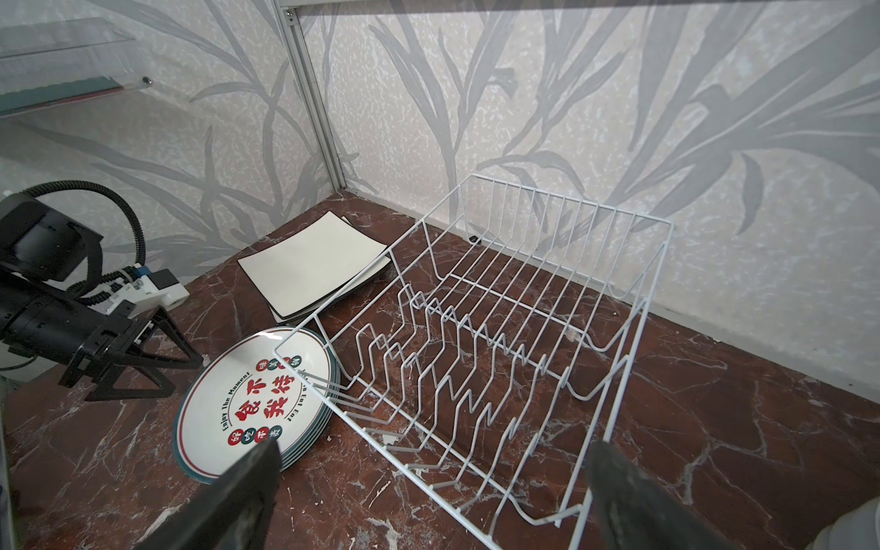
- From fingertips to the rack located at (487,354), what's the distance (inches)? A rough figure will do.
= 15
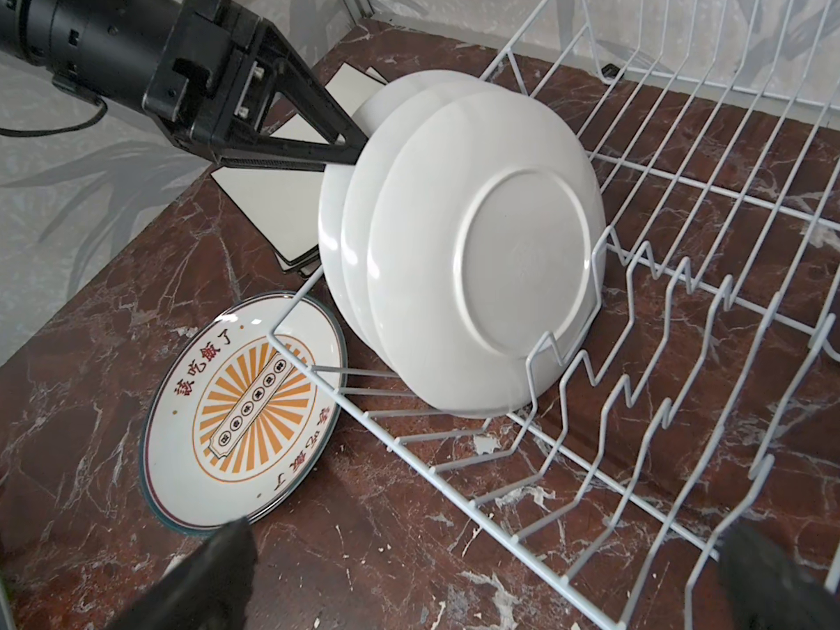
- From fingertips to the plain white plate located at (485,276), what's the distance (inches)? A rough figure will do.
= 7
